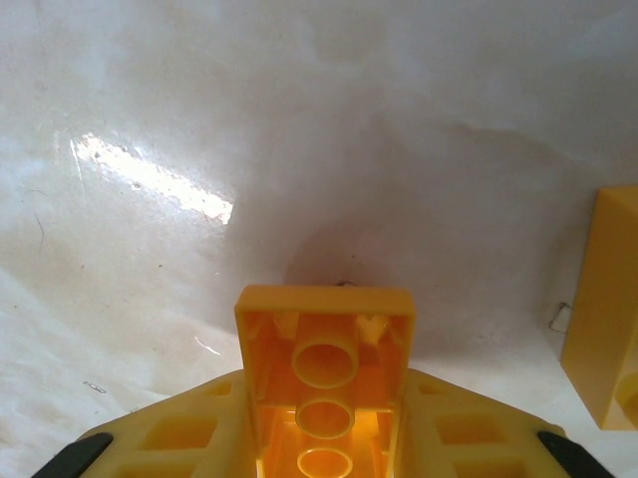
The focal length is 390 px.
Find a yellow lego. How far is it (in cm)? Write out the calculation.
Location: (601, 346)
Edge pixels: (599, 191), (599, 426)
Span in pixels = 426 − 191 = 235 px
Actual span ≈ 5.0 cm
Distance = focal length × actual span / span in pixels = 390 × 5.0 / 235 = 8.3 cm
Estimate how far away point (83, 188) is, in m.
0.09
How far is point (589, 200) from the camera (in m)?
0.08
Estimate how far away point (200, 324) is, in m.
0.10
